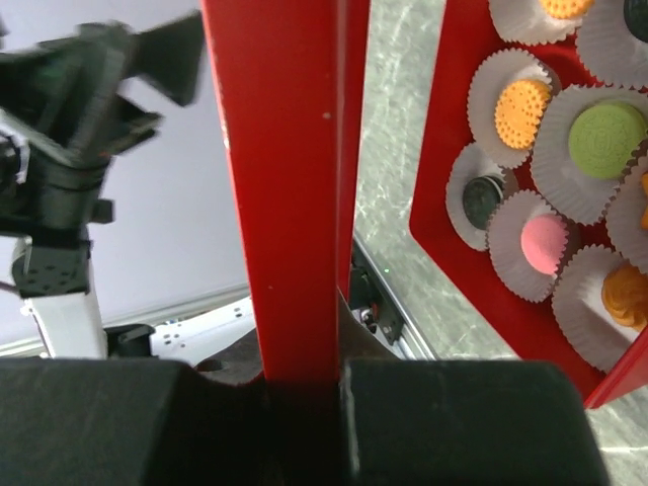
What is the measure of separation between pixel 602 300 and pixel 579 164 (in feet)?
0.290

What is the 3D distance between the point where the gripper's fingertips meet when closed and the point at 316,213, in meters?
0.099

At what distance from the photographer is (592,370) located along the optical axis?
25.7 cm

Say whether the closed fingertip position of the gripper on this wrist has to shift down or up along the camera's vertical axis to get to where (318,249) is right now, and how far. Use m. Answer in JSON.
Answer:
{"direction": "up", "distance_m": 0.017}

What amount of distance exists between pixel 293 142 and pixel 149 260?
34.08 inches

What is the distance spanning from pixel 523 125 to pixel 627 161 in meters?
0.075

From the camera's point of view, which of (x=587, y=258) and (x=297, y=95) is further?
(x=587, y=258)

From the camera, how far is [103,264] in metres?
0.790

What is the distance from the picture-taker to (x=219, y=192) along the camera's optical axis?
777 millimetres

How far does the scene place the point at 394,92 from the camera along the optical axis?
0.460 metres

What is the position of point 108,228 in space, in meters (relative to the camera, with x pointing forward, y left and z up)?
(0.742, 0.418, 0.024)

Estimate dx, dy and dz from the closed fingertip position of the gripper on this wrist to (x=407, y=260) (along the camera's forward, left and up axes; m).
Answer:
(0.373, -0.105, -0.007)

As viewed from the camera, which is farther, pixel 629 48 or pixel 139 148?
pixel 139 148

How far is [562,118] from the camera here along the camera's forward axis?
24.6cm

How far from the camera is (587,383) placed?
24.9 centimetres

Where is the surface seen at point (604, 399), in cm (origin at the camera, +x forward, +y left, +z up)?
(21.6, -15.0, -8.7)

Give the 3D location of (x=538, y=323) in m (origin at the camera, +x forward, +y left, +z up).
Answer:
(0.286, -0.150, -0.060)

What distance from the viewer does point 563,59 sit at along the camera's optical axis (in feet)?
0.813

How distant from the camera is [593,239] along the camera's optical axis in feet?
0.837

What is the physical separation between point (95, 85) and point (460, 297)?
1.216 feet

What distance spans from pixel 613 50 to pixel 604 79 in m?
0.016

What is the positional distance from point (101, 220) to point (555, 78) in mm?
377

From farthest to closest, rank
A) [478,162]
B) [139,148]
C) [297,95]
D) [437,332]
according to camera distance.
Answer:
1. [139,148]
2. [437,332]
3. [478,162]
4. [297,95]

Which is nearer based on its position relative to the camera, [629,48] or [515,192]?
[629,48]

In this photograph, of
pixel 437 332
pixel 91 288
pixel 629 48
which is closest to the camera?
pixel 629 48

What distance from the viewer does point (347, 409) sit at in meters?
0.032

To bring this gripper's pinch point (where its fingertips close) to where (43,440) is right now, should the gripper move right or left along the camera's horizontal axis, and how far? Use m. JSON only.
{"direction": "left", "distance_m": 0.017}
